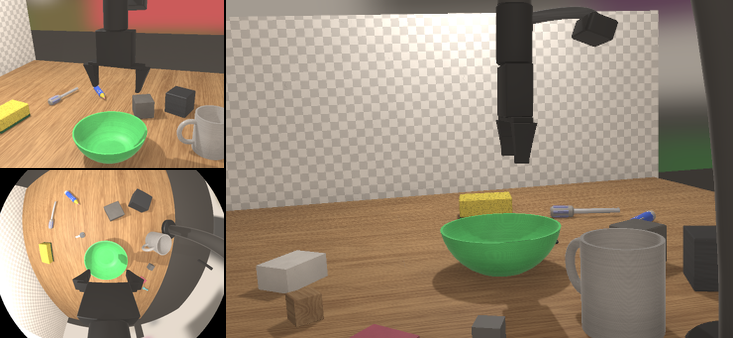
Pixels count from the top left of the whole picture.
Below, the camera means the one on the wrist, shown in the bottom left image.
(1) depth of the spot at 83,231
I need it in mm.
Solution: 260
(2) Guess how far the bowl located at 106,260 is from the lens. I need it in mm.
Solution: 301
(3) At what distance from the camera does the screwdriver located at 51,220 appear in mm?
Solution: 216
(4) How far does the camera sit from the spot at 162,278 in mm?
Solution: 367
